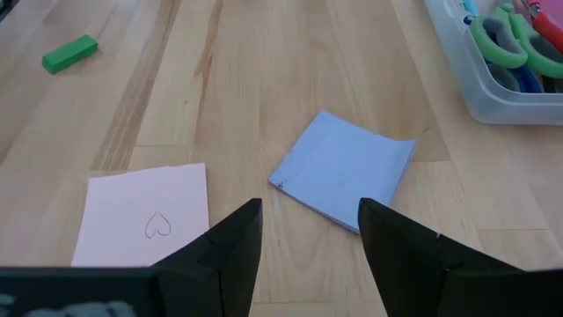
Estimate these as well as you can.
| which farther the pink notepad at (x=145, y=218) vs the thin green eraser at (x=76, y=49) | thin green eraser |
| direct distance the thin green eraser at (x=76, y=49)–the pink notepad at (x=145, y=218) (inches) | 7.9 |
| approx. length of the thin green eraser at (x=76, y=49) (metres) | 0.050 |
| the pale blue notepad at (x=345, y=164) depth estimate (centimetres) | 19.8 |
